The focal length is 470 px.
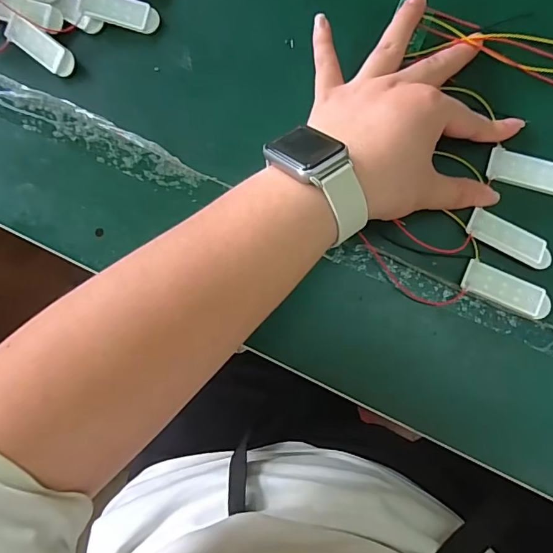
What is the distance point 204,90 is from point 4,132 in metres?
0.154

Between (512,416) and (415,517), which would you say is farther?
(415,517)

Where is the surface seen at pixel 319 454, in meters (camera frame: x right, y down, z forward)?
(0.037, 0.152, 0.403)

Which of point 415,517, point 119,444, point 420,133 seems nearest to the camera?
point 119,444

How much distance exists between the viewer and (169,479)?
1.364 ft

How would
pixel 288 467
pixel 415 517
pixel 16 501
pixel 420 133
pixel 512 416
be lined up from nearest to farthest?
pixel 16 501
pixel 420 133
pixel 512 416
pixel 415 517
pixel 288 467

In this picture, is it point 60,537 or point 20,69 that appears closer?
point 60,537

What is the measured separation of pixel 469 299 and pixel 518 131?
12.1 centimetres

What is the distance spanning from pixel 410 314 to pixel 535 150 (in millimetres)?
142

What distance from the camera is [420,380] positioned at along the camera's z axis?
0.309 meters

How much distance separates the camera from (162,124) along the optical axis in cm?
34.5

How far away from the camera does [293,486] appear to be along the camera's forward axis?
1.174 ft

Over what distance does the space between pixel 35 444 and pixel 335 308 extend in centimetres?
19.0

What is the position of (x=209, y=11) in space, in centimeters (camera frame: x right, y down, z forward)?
(-5.1, -20.2, 35.6)

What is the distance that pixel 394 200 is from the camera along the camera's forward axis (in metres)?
0.259

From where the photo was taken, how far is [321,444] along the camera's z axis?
0.419 metres

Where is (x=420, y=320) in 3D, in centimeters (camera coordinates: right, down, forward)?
(9.6, 2.9, 31.1)

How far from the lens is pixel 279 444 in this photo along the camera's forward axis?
0.416 m

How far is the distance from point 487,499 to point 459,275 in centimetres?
17.4

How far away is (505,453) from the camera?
0.294 m

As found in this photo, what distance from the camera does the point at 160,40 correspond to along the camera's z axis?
0.357 m

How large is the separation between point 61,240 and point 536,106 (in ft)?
1.146

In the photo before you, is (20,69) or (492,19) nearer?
(492,19)
